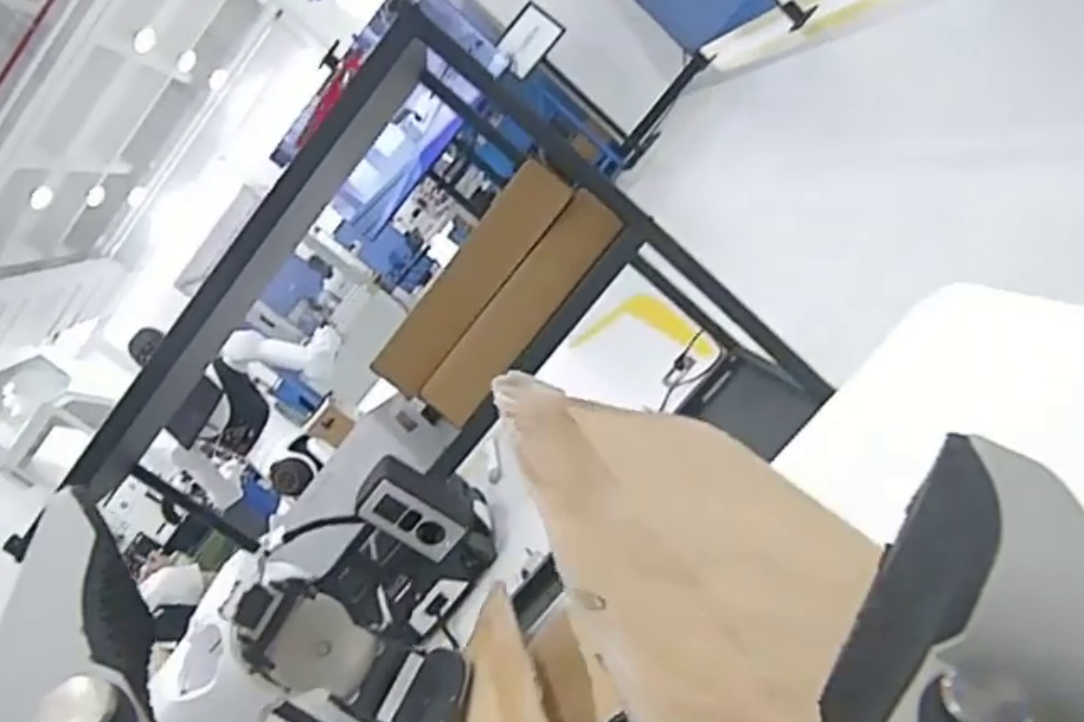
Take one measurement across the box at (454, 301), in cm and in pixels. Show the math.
Physical size ≈ 28.8 cm
Edge pixels: (392, 383), (553, 173)
Size in pixels = √((553 − 392)² + (383 − 173)²) = 265 px
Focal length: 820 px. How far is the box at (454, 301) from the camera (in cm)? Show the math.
Depth = focal length × physical size ÷ size in pixels = 820 × 28.8 ÷ 265 = 89.1 cm
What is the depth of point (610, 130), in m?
3.70
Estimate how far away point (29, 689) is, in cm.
8.3
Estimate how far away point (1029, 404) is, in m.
0.48
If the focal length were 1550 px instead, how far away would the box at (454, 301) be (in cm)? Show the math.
Depth = focal length × physical size ÷ size in pixels = 1550 × 28.8 ÷ 265 = 168.5 cm
